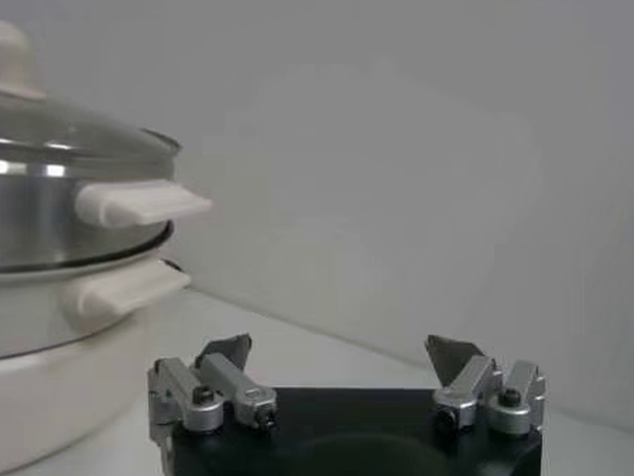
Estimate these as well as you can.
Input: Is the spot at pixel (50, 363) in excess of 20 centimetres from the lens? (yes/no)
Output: yes
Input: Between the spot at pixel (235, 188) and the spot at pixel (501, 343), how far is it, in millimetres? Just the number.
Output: 382
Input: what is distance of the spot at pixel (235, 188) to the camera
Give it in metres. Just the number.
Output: 0.611
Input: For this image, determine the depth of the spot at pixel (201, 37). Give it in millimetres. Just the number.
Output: 601
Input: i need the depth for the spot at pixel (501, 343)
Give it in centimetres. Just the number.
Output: 53.9
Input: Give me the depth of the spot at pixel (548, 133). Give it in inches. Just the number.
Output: 19.2
